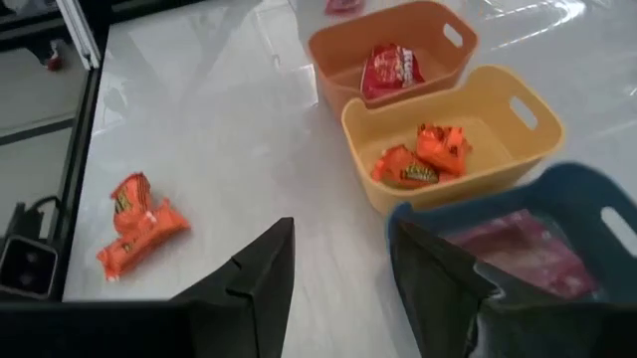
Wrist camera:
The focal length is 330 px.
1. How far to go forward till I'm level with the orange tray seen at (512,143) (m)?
about 0.182 m
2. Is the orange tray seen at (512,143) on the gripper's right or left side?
right
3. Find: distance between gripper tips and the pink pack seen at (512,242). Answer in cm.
about 19.0 cm
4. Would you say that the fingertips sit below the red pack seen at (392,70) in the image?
yes
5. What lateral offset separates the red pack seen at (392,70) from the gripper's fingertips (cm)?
6.9 cm right
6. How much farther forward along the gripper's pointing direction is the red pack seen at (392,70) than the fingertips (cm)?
about 26.7 cm
